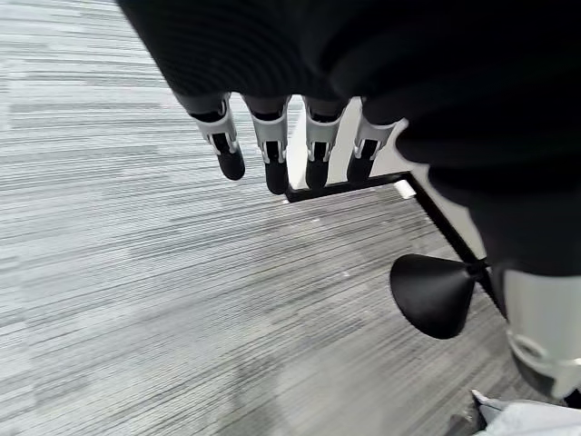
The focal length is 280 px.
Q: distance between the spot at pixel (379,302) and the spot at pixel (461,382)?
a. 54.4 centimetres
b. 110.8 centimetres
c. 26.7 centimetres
c. 26.7 centimetres
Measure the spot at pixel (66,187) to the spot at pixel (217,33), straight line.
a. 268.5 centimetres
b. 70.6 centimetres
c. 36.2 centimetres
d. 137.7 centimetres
b. 70.6 centimetres
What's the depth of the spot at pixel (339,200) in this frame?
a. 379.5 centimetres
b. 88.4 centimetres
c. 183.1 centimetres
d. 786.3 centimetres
b. 88.4 centimetres
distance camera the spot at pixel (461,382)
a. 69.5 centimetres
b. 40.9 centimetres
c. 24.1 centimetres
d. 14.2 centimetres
a. 69.5 centimetres
